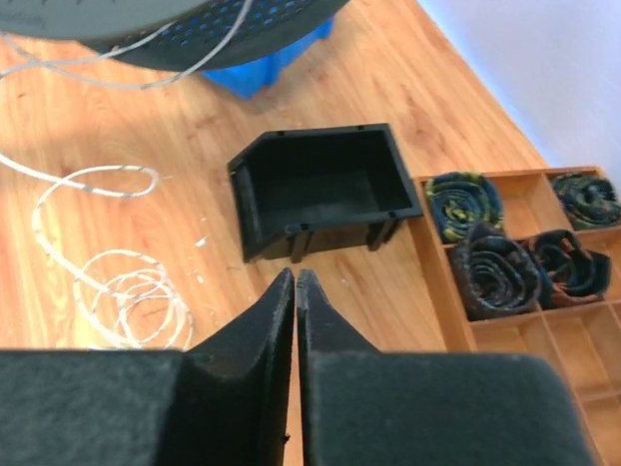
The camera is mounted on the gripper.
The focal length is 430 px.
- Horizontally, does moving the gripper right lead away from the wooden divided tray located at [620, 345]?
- No
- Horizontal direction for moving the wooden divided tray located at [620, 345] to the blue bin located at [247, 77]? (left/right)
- Left
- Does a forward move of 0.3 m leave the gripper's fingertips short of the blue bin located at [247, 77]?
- Yes
